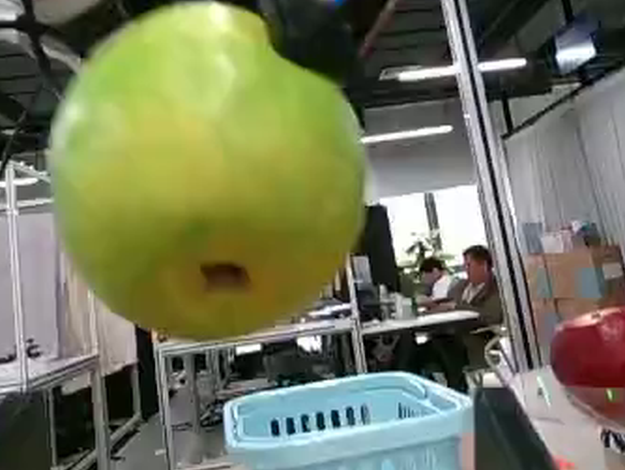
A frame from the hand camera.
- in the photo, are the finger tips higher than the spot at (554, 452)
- Yes
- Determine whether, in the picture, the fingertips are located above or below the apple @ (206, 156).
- Below
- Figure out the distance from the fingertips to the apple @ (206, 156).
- Around 72 millimetres
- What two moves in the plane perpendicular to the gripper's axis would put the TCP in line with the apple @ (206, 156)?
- 20 millimetres to the left, 43 millimetres up
